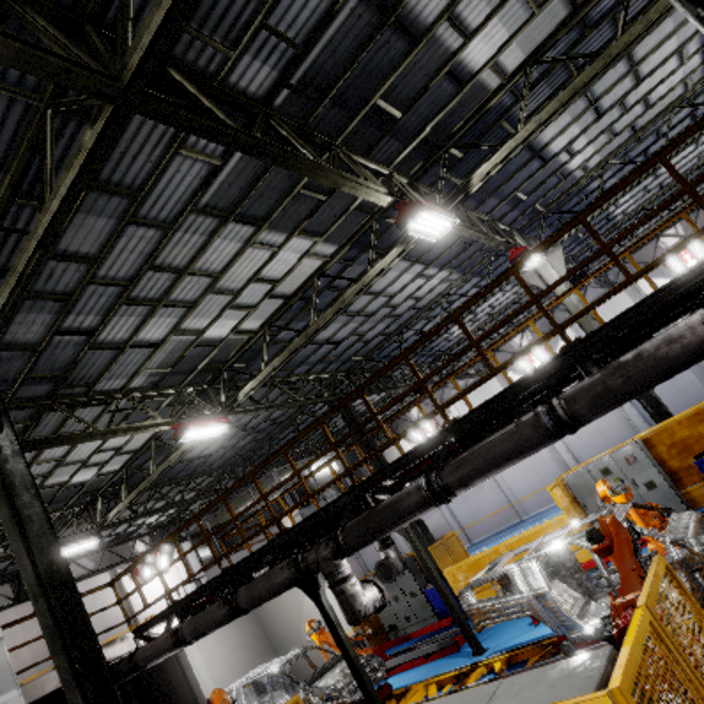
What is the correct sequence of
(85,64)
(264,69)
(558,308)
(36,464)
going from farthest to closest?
(558,308)
(36,464)
(264,69)
(85,64)

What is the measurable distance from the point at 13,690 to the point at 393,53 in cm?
1358

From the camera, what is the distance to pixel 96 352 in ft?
36.4

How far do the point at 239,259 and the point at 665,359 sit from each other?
24.5 ft

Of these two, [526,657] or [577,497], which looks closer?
[526,657]

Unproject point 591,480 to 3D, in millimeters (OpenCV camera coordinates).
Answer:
(6313, 3560, 16103)

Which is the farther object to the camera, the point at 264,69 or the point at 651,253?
the point at 651,253

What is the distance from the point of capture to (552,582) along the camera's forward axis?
35.3 feet

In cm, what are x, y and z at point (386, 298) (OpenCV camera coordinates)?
(91, -155, 1773)

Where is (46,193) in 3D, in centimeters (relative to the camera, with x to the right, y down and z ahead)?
(-352, -180, 623)

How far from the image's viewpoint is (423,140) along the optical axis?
11489 millimetres

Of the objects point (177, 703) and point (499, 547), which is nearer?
point (499, 547)

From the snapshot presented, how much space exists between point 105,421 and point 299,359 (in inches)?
256

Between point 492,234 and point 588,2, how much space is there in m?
5.30

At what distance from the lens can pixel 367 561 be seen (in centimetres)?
3947

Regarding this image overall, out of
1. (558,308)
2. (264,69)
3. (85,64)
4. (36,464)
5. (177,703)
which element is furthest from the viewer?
(558,308)

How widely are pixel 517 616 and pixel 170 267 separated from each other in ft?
27.7

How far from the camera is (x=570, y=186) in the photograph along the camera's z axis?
18076mm

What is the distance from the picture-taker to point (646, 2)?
39.1 ft

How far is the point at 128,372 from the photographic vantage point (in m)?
12.6

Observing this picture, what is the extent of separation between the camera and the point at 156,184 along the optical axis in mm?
8292

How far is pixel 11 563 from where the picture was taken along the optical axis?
1991 cm

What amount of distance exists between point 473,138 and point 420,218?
2.91 m
